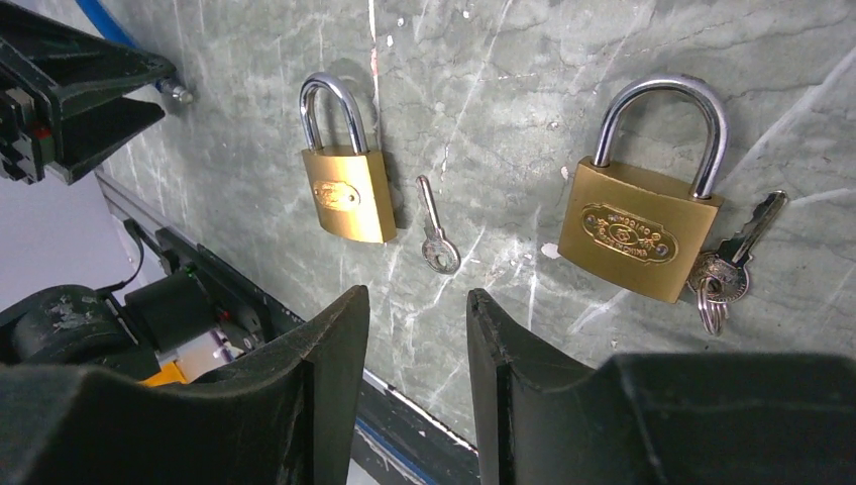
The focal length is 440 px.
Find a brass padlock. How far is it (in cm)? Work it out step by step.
Location: (640, 216)
Opposite edges: (605, 279), (698, 79)
Span in the image = √((698 − 605)² + (279 − 79)²) = 221 px
Real span ≈ 5.7 cm
Depth = focal length × real span / span in the image = 440 × 5.7 / 221 = 11.3 cm
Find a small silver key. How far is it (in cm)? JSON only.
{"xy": [441, 255], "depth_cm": 19.0}
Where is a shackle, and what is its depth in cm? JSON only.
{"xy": [684, 85], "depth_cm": 10.0}
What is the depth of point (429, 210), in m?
0.184
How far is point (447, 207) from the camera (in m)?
0.177
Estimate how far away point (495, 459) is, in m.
0.077
